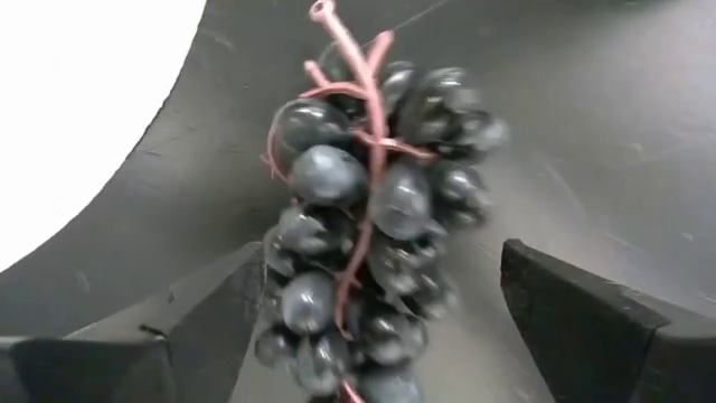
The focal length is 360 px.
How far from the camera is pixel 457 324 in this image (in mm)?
157

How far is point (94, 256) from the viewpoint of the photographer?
14.5 cm

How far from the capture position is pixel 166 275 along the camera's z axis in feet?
0.484

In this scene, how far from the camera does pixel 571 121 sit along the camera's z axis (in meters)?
0.151

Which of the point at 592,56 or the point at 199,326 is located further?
the point at 592,56

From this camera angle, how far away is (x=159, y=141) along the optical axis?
0.462 feet

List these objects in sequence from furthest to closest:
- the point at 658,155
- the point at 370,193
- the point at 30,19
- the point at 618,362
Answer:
the point at 658,155 → the point at 30,19 → the point at 370,193 → the point at 618,362

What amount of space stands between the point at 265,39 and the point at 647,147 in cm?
16.5

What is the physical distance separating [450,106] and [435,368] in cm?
11.5

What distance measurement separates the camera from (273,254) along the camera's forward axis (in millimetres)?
113

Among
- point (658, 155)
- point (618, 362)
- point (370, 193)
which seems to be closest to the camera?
point (618, 362)

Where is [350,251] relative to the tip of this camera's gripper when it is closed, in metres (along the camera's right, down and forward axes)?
(-0.012, -0.002, 0.004)

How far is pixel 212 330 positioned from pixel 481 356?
12.7 centimetres

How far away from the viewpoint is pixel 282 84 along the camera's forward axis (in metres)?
0.144

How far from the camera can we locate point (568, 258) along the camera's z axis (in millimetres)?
156

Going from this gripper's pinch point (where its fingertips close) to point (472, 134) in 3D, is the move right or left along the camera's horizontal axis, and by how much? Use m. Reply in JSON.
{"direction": "right", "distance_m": 0.023}

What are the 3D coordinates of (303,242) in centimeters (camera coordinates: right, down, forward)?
(-1.5, 1.3, 10.6)

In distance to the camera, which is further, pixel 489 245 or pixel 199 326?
pixel 489 245

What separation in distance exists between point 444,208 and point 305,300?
0.048 meters

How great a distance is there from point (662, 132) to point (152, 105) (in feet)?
0.684

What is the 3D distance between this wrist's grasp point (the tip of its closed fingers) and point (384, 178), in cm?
2.5

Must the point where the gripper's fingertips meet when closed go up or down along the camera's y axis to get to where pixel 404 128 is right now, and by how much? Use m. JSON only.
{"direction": "up", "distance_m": 0.039}

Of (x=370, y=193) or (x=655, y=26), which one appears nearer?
(x=370, y=193)

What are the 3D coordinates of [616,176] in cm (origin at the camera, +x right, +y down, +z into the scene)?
(11.2, -0.9, 15.4)

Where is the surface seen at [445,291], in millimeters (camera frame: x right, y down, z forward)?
(29, 30, 116)

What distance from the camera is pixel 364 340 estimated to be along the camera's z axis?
0.111 metres

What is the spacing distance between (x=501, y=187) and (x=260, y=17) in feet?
0.389
